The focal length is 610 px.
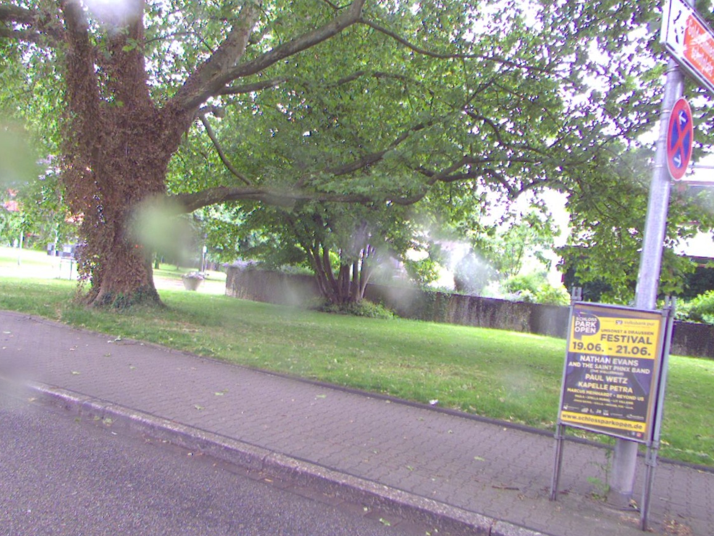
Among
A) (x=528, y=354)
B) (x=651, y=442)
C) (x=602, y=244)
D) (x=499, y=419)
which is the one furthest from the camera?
(x=602, y=244)

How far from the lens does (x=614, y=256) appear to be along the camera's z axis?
60.4ft

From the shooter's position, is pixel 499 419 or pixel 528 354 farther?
pixel 528 354

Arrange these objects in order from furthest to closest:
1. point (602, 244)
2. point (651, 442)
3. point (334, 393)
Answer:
point (602, 244) → point (334, 393) → point (651, 442)

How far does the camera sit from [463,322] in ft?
86.1

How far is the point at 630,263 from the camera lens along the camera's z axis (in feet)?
54.5

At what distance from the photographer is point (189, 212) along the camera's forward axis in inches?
539

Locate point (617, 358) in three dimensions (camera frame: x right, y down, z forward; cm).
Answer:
(190, 64, 459)

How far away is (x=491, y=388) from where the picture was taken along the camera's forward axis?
29.2 ft

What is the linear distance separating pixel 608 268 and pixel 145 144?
13.2 m

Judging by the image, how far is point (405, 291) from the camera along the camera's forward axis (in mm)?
27184

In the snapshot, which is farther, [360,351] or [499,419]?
[360,351]

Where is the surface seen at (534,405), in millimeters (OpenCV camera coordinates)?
(2258, 1699, 7913)

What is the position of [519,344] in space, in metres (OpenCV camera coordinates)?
(4.85, 2.24, 18.66)

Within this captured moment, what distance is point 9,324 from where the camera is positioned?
10.8 m

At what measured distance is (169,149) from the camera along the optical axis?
1335 cm

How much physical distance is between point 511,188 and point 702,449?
10228 mm

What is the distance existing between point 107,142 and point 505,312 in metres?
18.3

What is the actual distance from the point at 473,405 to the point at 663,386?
343cm

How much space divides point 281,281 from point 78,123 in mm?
18324

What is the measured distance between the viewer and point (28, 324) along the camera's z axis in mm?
11026

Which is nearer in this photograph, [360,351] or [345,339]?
[360,351]

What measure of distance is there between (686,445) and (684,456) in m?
0.32
